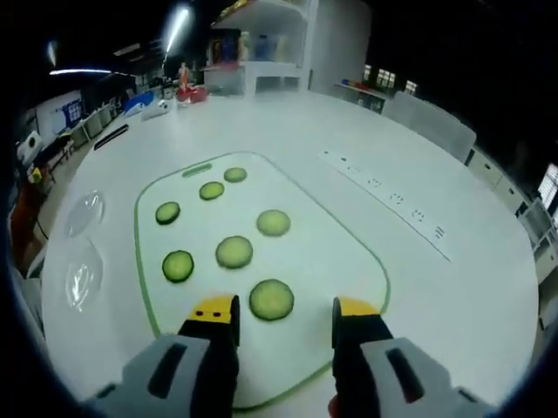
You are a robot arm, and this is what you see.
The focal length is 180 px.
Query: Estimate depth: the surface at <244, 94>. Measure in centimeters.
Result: 69.7 centimeters.
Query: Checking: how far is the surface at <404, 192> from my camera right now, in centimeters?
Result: 25.0 centimeters.
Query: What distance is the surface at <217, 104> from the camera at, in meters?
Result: 0.550 meters.
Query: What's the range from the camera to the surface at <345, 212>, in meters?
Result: 0.205 meters.
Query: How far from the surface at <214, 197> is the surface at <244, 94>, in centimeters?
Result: 72.1 centimeters.
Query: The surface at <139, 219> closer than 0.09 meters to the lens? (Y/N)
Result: N.
